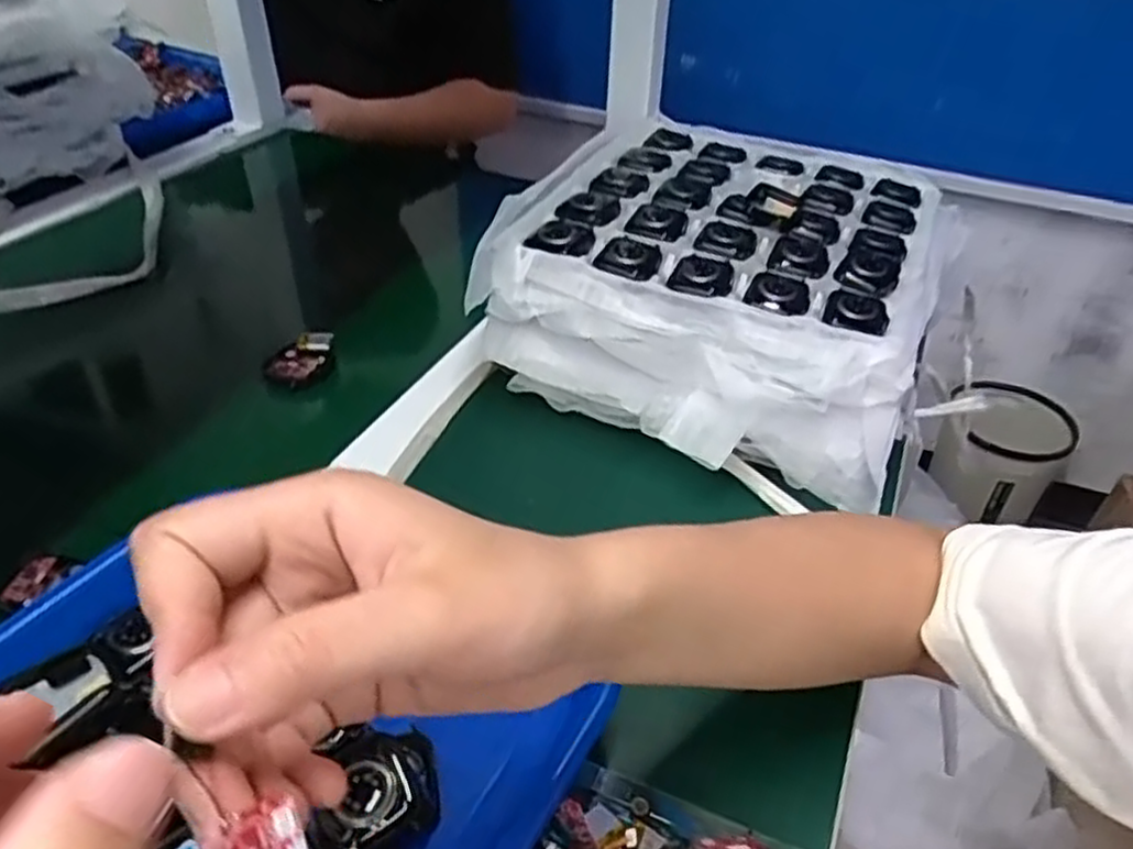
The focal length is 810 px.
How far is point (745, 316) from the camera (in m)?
0.53
